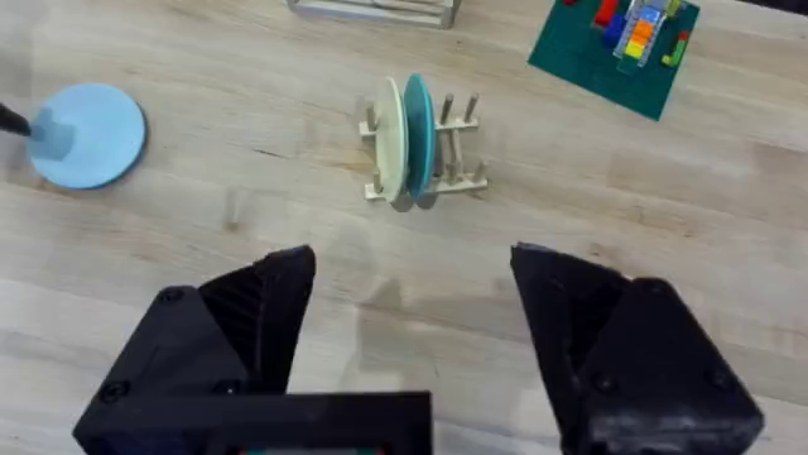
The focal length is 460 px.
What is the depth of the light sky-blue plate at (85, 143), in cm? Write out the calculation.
True size ≈ 11.3 cm
Opposite edges: (75, 188), (98, 84)
Apparent size = √((98 - 75)² + (188 - 84)²) = 107 px
Depth = focal length · true size / apparent size = 460 · 11.3 / 107 = 48.6 cm
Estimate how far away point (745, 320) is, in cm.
47.7
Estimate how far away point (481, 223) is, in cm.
48.4
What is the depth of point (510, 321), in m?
0.464
